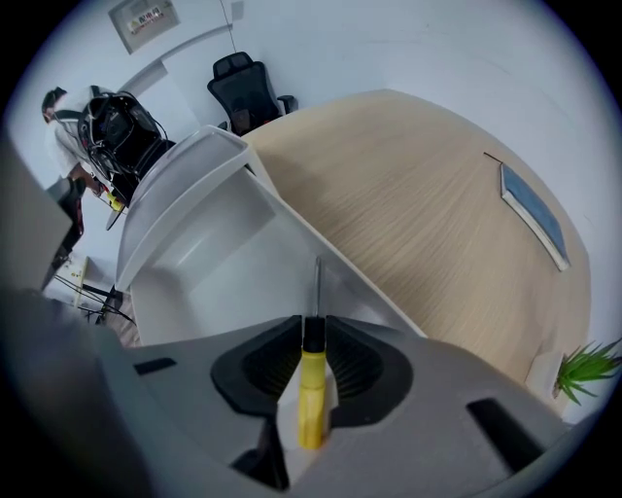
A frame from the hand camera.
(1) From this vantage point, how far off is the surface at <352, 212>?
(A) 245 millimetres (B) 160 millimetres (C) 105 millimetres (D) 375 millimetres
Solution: B
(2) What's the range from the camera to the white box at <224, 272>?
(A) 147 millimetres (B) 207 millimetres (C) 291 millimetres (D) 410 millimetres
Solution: A
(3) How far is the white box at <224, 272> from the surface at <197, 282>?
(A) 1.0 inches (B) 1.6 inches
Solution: B
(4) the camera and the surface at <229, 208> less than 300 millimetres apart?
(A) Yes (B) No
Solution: A
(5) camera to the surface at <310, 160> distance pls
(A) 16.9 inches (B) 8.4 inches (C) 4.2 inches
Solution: B
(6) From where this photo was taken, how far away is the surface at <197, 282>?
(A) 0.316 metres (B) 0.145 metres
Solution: B
